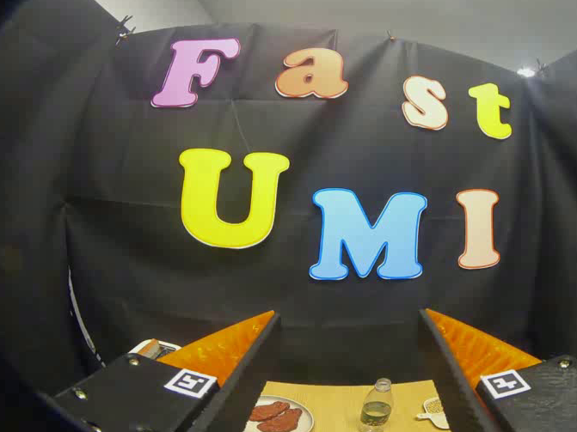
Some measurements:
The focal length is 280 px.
the bottle near 377,406 z distance from camera: 16.4 inches
distance camera to the spot at 236,220: 31.4 inches
line length the spot at 193,280 to the bottle near 377,406: 24.1 inches
line length the spot at 573,161 to the spot at 236,220: 45.4 inches
the spot at 573,161 camera range: 22.6 inches
distance from camera to the spot at 295,412: 21.4 inches
